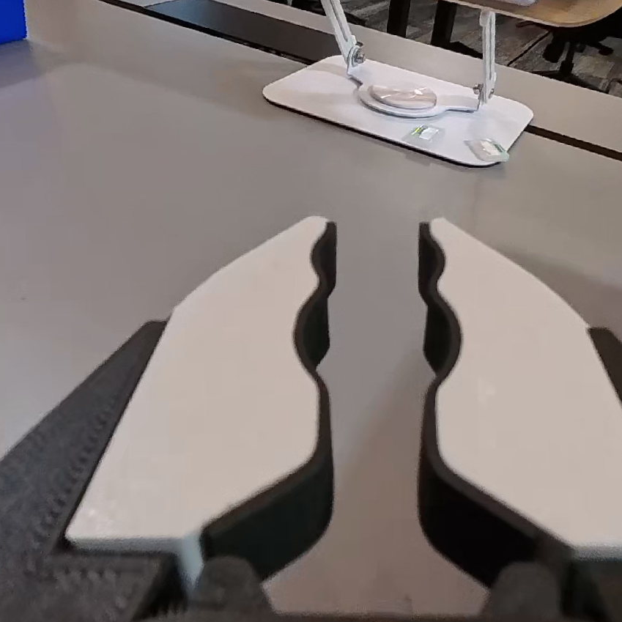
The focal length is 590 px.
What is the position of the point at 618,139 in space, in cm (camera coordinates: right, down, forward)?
(29.5, -16.4, 51.4)

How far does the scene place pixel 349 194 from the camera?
408mm

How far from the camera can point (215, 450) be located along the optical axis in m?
0.078

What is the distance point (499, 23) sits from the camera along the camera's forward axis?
137.63 inches

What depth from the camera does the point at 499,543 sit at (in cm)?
7.0

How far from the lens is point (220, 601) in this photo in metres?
0.062

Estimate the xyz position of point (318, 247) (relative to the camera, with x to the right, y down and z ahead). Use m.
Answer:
(0.003, -0.013, 0.117)

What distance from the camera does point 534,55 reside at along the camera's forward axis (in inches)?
118.34

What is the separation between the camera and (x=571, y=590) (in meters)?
0.064

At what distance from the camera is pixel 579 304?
0.329 meters

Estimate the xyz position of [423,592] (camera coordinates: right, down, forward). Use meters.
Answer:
(0.041, 0.095, 0.209)

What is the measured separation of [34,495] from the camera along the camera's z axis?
0.246 ft

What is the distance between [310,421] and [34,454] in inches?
1.33
